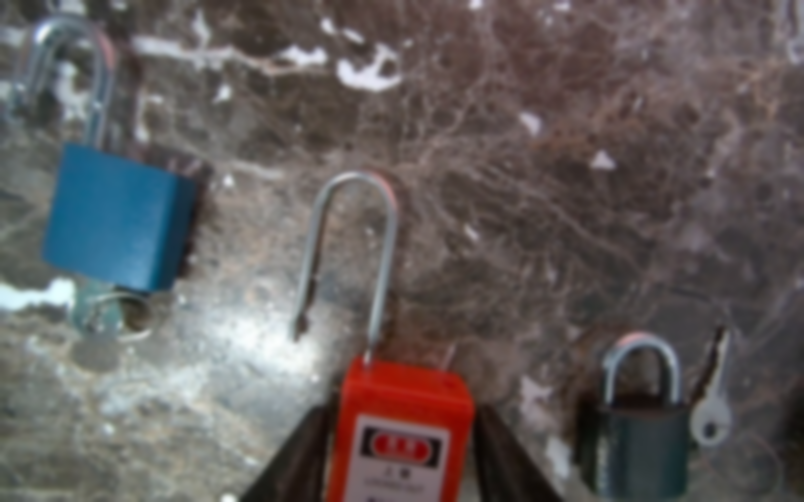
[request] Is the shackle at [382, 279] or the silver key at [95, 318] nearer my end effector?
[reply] the shackle
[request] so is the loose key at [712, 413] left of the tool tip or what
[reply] no
